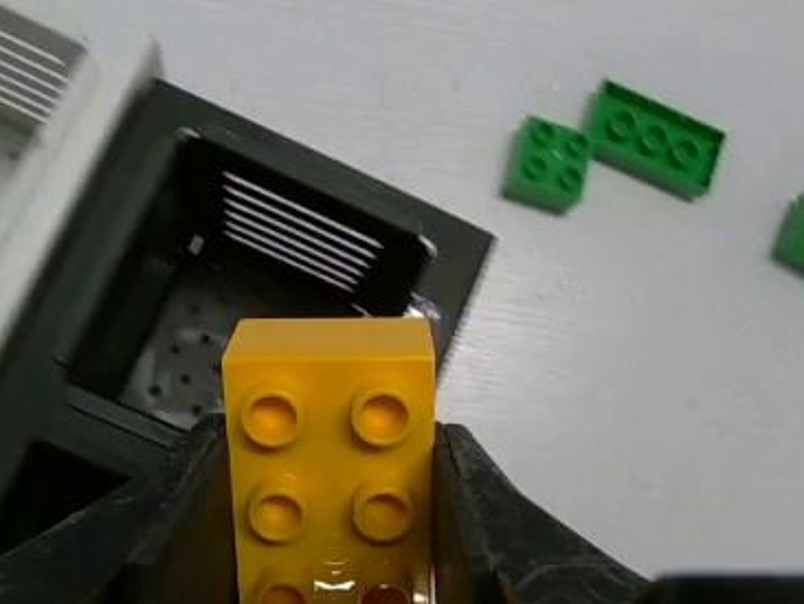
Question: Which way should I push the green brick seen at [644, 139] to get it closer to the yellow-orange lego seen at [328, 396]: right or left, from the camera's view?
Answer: left

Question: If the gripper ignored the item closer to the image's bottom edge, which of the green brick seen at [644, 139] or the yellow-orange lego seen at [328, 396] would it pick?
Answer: the green brick

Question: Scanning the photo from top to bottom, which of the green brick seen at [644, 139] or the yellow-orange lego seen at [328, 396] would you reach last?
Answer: the yellow-orange lego

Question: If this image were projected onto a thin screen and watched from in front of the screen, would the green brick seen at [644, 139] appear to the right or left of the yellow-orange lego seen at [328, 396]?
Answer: right

